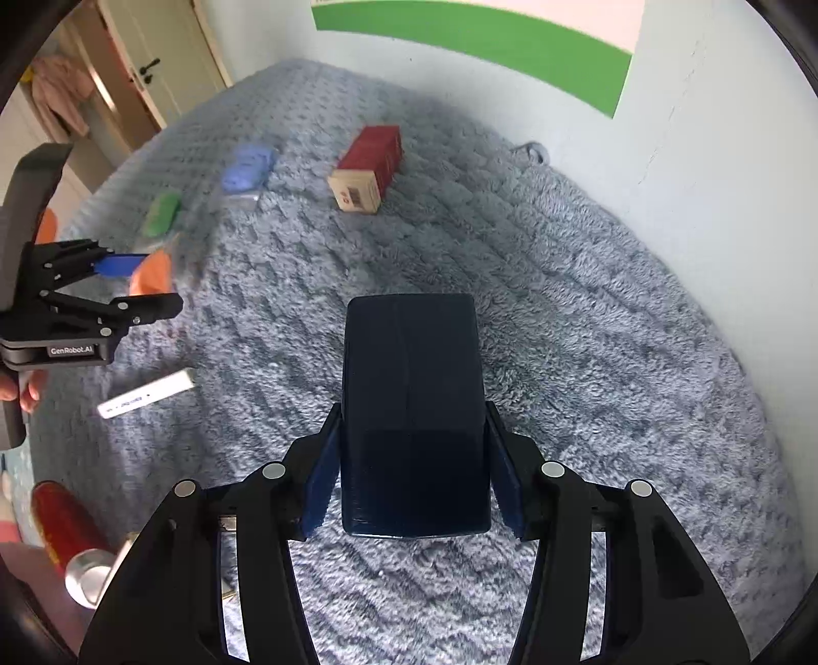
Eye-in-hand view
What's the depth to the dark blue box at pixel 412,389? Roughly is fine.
About 11 cm
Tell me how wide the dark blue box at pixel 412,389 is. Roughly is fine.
About 5 cm
